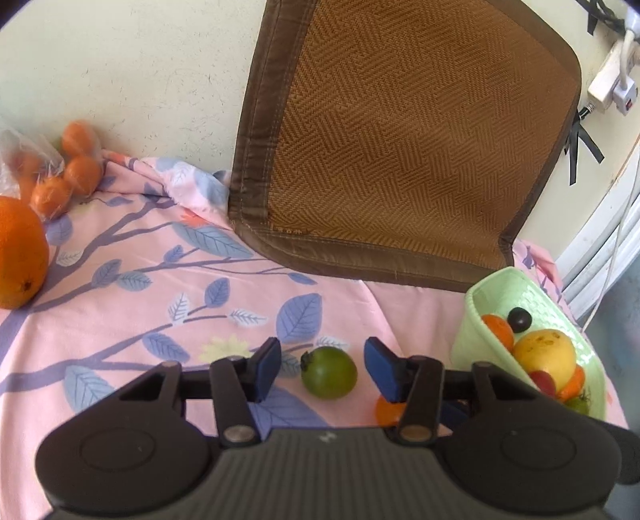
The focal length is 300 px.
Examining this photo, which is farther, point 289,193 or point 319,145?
point 289,193

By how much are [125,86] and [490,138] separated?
36.5 cm

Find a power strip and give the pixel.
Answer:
(608,76)

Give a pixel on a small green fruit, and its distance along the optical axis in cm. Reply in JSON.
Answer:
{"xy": [329, 372], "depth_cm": 14.2}

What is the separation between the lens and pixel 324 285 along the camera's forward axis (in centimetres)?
22.8

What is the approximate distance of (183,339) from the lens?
14.7cm

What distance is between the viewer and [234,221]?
242 millimetres

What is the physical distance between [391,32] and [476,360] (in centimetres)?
26.6

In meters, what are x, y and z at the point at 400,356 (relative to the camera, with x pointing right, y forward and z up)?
(0.048, 0.188, -0.053)

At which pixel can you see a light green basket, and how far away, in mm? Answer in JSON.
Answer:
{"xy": [504, 292], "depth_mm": 278}

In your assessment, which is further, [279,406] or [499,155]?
[499,155]

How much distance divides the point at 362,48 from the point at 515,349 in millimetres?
278

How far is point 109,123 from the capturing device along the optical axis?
0.642 feet

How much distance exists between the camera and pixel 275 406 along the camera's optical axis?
14.0 cm

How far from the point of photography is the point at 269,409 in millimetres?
138

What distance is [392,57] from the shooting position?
0.659 feet

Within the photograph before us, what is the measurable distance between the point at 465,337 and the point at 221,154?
0.856 feet

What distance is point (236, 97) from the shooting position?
0.22 meters

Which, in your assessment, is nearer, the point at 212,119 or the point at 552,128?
the point at 212,119

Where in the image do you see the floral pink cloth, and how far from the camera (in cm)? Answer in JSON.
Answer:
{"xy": [160, 300], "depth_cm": 15.9}

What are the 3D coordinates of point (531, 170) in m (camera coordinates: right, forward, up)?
(0.258, 0.295, 0.132)

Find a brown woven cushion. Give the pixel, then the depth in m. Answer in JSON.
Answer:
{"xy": [400, 140], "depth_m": 0.257}
